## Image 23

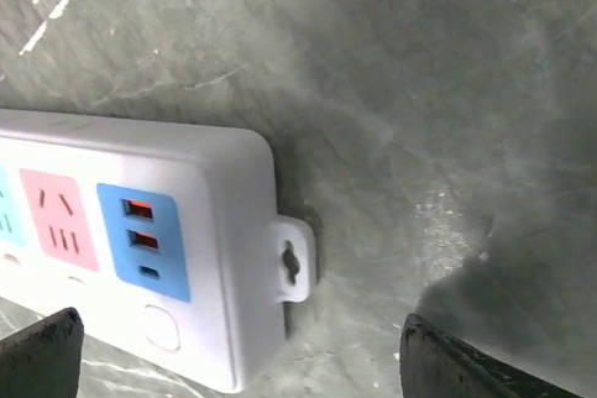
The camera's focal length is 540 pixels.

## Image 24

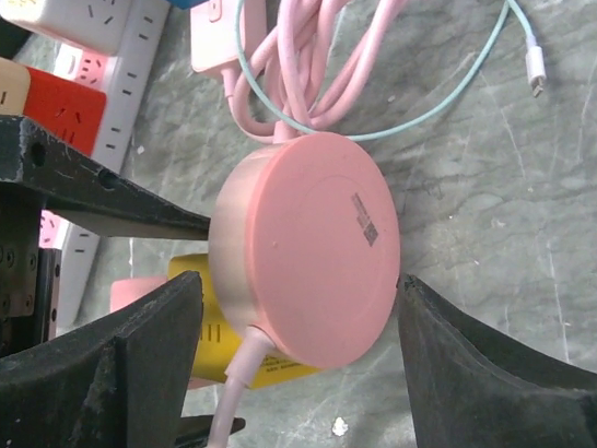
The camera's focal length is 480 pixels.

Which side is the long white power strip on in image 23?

left

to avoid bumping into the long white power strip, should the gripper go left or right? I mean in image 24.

right

